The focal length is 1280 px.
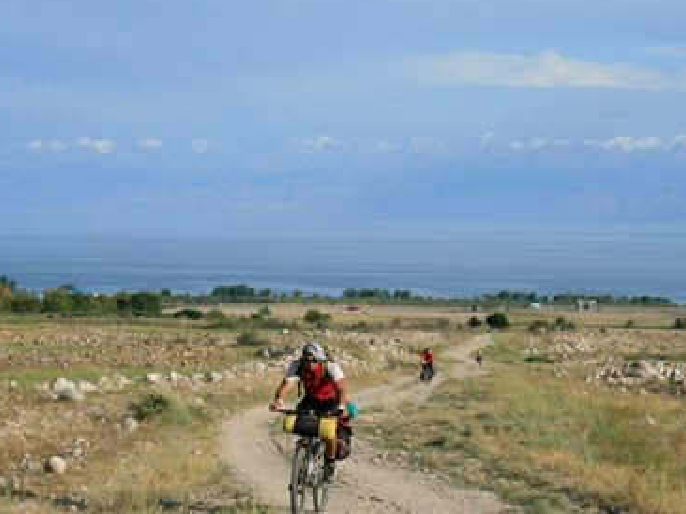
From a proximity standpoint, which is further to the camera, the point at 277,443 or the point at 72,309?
the point at 72,309

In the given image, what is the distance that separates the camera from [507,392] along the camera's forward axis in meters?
33.8

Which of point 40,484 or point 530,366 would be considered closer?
point 40,484

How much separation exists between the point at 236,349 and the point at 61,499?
34069 millimetres

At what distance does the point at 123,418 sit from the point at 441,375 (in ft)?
69.9

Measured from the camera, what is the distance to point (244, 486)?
1629 cm

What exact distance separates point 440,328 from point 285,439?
53.8 m

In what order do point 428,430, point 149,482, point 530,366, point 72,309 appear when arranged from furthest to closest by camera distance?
point 72,309 → point 530,366 → point 428,430 → point 149,482

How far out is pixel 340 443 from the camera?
1424 centimetres

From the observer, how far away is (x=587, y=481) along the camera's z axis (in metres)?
17.1

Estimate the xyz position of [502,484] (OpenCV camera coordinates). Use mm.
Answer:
(2156, 3086, 17329)

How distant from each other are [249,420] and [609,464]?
8.66 m

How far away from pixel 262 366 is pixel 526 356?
2178cm

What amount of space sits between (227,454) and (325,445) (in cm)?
606

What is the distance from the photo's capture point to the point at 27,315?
7513cm

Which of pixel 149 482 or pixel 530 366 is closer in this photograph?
pixel 149 482

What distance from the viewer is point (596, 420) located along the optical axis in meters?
25.8

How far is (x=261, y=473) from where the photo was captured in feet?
58.6

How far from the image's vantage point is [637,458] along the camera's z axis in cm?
2017

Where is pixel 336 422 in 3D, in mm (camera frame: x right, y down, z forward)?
(-70, 1820, 14117)

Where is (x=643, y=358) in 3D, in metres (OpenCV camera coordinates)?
(13.72, 4.66, 58.07)

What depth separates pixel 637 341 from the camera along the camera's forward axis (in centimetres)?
7309

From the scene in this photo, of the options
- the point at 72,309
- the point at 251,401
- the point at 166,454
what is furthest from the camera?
the point at 72,309
